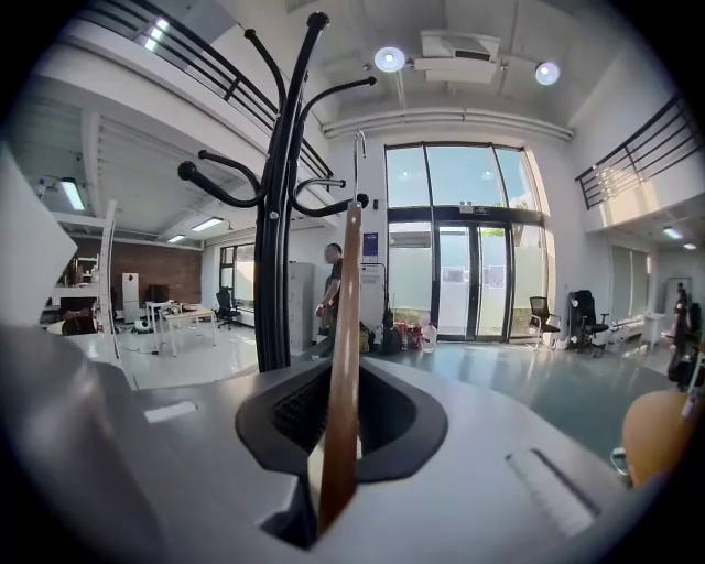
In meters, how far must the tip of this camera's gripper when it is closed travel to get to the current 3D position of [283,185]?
0.246

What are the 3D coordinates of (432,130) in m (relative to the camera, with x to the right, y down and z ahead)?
(1.743, -3.162, 2.715)

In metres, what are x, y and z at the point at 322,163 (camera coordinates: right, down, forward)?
(-0.602, -2.283, 2.978)

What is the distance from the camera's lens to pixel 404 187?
10.238 ft

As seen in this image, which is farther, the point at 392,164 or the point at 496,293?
the point at 392,164

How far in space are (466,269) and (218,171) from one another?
4.237m

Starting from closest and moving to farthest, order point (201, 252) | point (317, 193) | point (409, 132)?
point (317, 193) → point (409, 132) → point (201, 252)

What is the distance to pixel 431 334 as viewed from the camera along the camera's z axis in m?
2.516

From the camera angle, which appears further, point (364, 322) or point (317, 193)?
point (364, 322)

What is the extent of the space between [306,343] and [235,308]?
2754 millimetres

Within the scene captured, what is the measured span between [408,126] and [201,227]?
15.267 feet

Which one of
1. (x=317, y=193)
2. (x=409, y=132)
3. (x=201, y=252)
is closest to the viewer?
(x=317, y=193)

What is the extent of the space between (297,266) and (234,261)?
2922 millimetres

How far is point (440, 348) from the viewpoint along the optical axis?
8.529 feet

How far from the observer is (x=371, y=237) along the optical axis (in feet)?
10.042

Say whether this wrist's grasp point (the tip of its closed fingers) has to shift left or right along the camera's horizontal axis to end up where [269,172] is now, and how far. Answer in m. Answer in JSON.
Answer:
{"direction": "left", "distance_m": 0.119}

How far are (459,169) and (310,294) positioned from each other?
4.058 metres

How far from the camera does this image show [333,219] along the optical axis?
3.133 metres

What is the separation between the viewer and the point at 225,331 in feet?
11.476

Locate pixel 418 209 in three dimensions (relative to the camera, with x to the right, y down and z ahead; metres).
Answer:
(1.299, -1.307, 3.030)

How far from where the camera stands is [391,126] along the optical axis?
2.742 metres

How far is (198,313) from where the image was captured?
2.514 m

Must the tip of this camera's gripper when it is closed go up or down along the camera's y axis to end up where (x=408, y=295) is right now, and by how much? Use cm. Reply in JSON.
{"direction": "down", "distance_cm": 31.9}

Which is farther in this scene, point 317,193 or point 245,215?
point 245,215

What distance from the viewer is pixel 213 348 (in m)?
2.475

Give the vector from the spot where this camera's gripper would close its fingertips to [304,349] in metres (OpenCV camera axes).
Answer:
(-0.899, 1.355, 2.867)

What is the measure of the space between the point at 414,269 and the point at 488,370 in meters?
2.064
